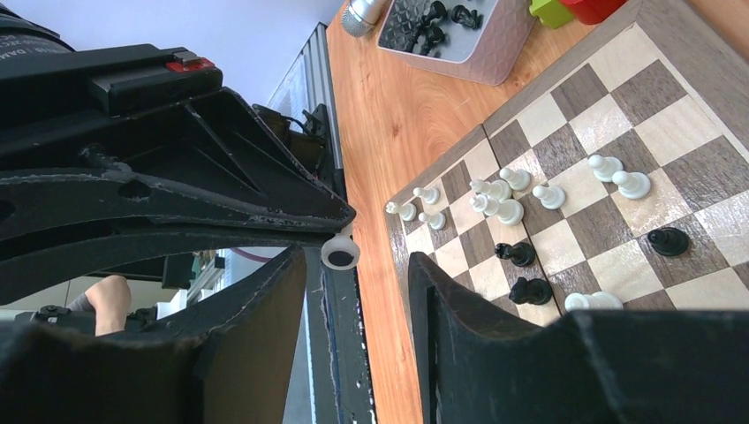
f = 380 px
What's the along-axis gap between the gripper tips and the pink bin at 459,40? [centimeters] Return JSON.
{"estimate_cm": 31.8}

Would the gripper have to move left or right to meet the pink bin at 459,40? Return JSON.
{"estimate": "right"}

